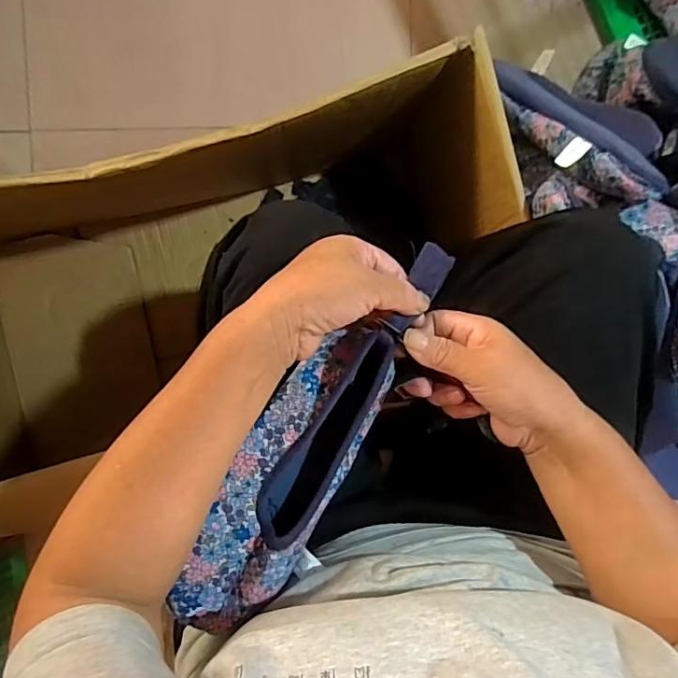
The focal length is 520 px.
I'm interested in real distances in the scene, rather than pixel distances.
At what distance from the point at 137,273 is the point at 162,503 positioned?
1.987ft

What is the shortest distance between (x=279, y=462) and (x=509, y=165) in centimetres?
41.1

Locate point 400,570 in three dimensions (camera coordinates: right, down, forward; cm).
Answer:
(4.4, 17.3, 36.3)

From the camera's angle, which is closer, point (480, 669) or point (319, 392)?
point (480, 669)

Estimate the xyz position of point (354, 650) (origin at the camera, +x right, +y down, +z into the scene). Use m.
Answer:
(0.008, 0.181, 0.276)

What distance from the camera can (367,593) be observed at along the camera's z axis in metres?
0.342

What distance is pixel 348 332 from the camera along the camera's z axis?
0.421 meters

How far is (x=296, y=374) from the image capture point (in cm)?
40.0

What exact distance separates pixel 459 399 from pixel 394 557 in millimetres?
127

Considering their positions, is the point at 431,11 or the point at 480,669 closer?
the point at 480,669

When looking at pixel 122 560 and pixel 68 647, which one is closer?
pixel 68 647

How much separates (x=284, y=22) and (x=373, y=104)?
0.389 meters

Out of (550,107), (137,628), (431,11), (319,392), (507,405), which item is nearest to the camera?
(137,628)

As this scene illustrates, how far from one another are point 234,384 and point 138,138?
717 mm

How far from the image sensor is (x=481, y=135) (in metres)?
0.628

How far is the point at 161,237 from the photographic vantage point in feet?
2.771

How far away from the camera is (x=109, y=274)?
32.86 inches

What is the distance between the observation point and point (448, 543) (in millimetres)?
395

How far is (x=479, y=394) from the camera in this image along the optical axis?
358 millimetres

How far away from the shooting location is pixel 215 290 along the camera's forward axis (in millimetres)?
460

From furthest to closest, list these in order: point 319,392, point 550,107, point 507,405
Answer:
point 550,107, point 319,392, point 507,405

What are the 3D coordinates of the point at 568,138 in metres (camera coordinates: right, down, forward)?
(0.239, -0.200, 0.603)

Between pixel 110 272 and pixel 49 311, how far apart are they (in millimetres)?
112
